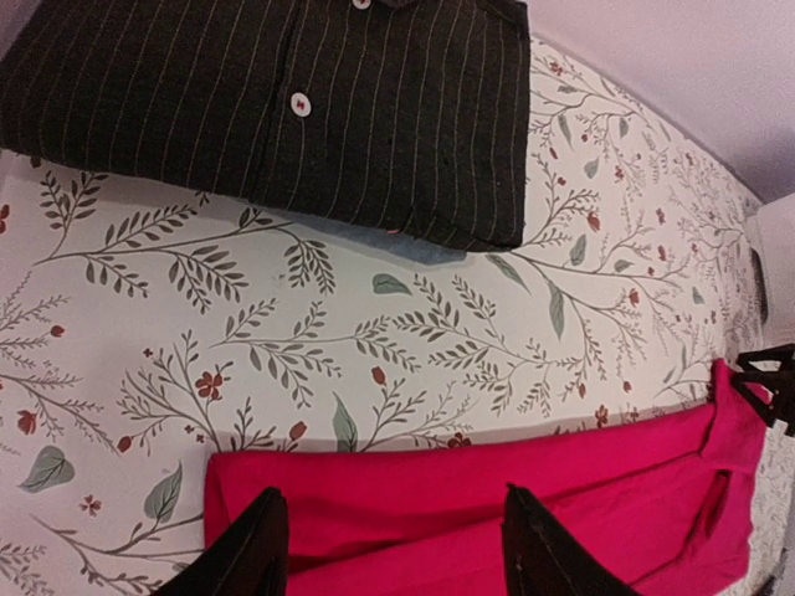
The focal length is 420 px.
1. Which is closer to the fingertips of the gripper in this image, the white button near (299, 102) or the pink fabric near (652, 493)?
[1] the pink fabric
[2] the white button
2
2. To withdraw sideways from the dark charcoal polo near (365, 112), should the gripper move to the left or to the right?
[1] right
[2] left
1
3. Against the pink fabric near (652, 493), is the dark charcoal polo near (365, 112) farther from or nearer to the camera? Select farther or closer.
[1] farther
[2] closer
2
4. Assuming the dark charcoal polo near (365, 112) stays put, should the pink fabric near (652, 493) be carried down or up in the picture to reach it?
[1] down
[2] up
2
